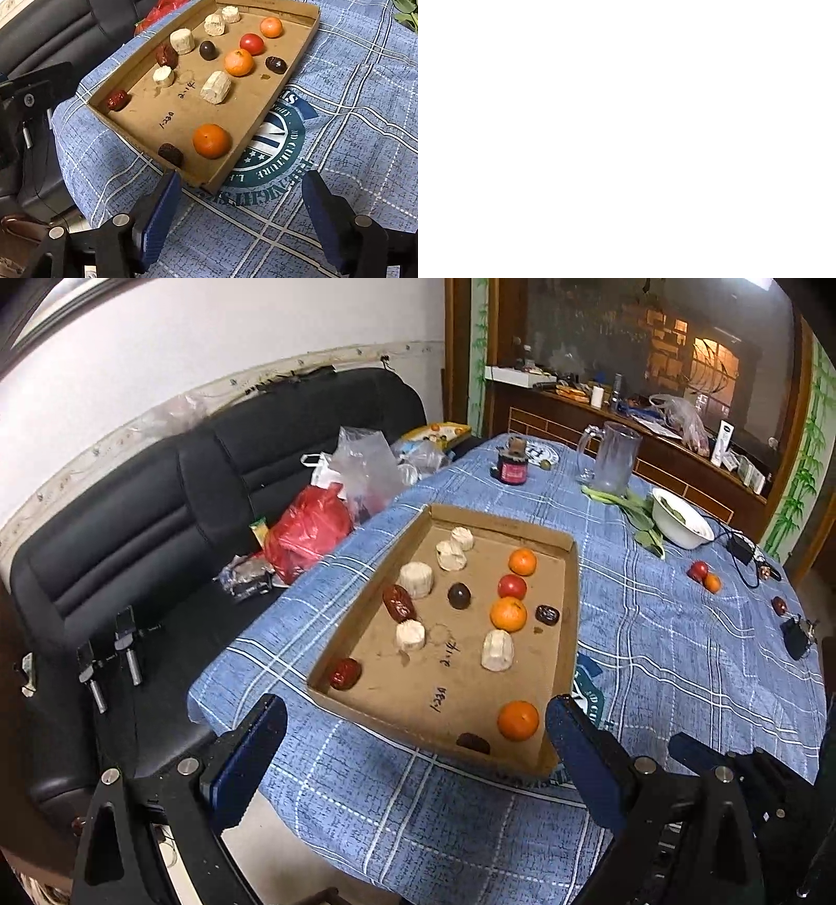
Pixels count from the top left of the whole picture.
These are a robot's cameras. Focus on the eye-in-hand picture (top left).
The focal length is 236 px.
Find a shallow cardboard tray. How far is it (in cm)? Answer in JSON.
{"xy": [274, 6], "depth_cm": 36.0}
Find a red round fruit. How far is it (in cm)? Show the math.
Location: (252, 43)
Endpoints: (242, 36), (263, 51)
Apparent size = sqrt((263 - 242)^2 + (51 - 36)^2) = 26 px
True size: about 3.5 cm
Depth = focal length * true size / apparent size = 236 * 3.5 / 26 = 31.8 cm
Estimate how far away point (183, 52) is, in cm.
33.9
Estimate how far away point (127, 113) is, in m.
0.286
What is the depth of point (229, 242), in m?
0.180
